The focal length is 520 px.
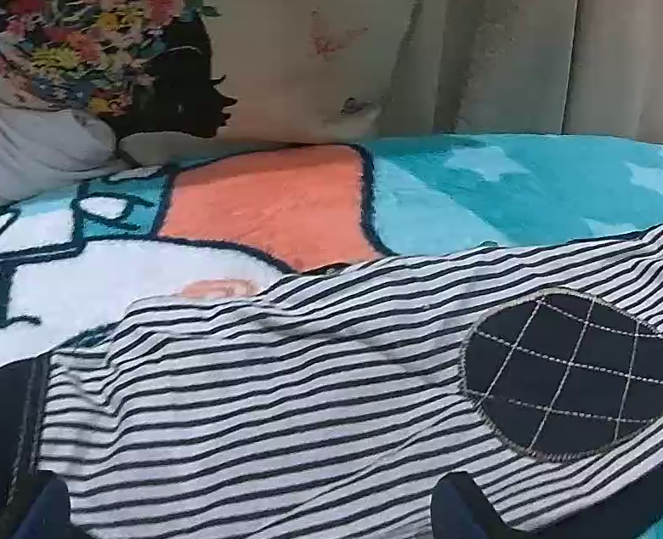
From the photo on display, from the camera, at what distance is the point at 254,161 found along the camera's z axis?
1.153ft

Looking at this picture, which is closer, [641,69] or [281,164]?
[281,164]

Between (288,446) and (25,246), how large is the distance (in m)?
0.235

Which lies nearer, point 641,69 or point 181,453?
point 181,453

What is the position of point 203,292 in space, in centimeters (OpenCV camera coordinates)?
(-6.4, 1.1, 25.6)

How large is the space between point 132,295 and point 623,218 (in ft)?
1.021

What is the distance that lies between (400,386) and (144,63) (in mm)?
229

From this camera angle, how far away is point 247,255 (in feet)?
0.903

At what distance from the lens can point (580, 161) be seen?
372 millimetres

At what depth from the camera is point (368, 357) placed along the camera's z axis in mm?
191

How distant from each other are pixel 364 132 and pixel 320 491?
29.9 centimetres

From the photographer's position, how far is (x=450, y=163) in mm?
353

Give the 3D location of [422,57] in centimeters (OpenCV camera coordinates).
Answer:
(7.2, -15.9, 36.8)

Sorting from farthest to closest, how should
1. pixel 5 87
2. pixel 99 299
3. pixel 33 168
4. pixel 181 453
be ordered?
pixel 33 168
pixel 5 87
pixel 99 299
pixel 181 453

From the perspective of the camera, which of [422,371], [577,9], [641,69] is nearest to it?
[422,371]

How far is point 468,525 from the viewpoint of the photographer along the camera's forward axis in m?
0.093

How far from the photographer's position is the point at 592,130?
1.428 feet

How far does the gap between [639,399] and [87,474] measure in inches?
8.43

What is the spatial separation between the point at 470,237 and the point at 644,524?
18.5cm

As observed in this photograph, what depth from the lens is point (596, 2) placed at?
354 mm

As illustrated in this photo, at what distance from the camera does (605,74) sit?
400 millimetres

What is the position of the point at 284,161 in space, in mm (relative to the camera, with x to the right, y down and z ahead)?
(-31, -73, 350)

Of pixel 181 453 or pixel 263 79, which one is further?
pixel 263 79
